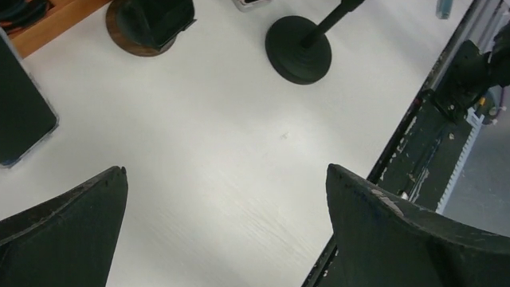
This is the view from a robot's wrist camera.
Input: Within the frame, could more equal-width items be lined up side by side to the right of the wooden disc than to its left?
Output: yes
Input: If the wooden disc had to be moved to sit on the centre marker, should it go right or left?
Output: right
